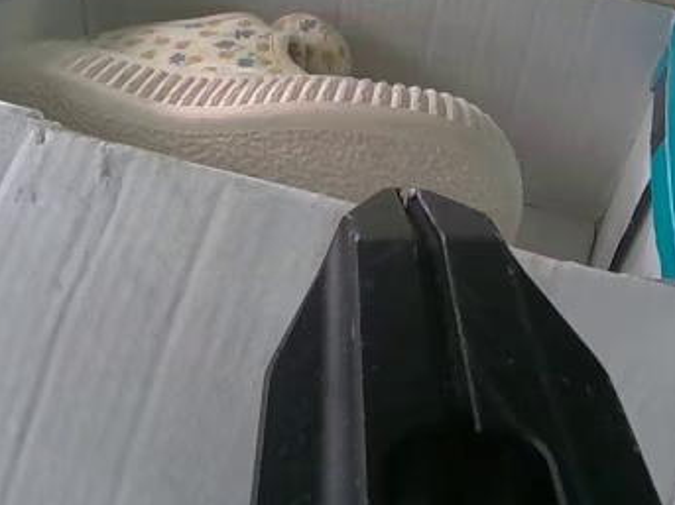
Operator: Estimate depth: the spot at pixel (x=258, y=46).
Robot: ~23.1 cm
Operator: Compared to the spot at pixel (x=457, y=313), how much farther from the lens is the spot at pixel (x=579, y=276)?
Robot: ~6.3 cm
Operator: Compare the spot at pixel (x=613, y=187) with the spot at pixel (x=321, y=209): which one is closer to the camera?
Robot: the spot at pixel (x=321, y=209)
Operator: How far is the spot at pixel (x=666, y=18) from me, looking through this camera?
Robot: ~22.5 cm
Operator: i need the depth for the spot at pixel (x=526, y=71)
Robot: ~25.0 cm
